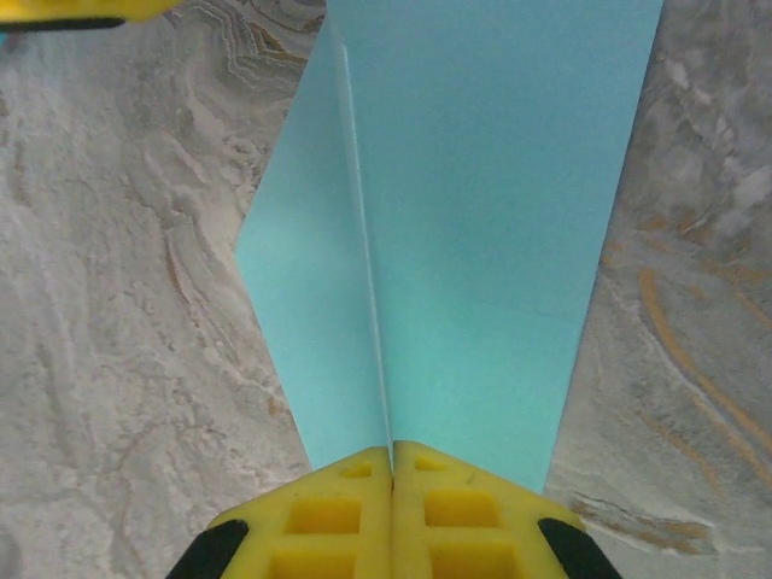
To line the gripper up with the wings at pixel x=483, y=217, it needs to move 22 mm to the right.
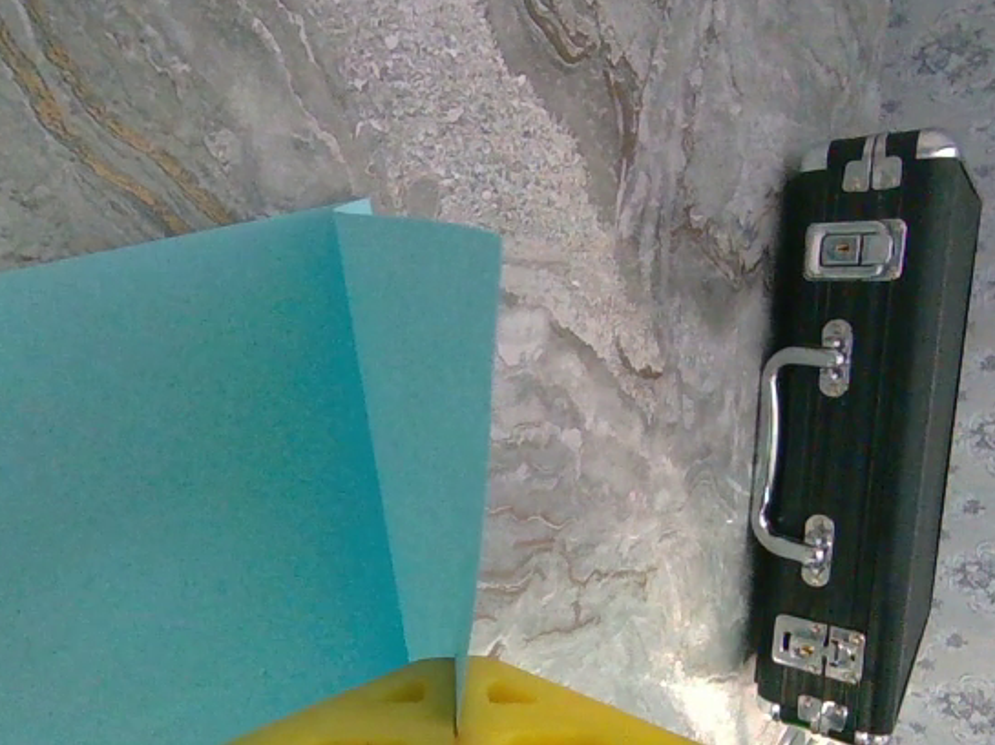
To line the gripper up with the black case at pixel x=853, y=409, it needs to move 189 mm to the right.
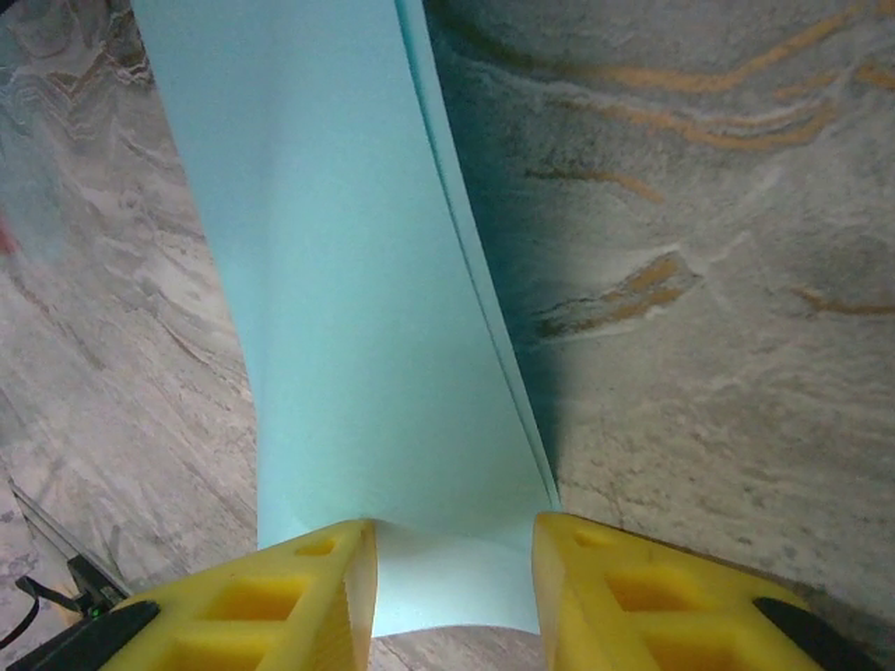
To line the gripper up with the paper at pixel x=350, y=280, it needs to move 19 mm to the left.
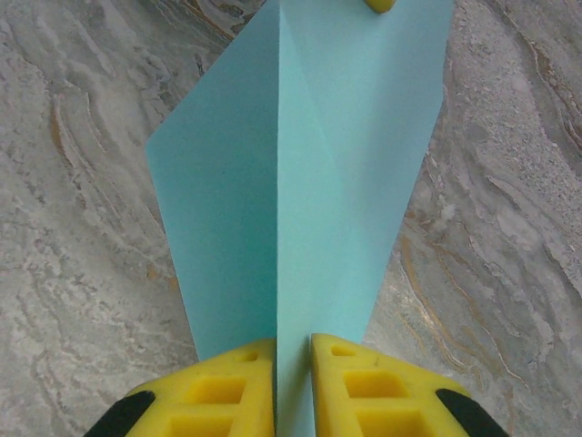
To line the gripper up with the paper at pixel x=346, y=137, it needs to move 18 mm to the right.
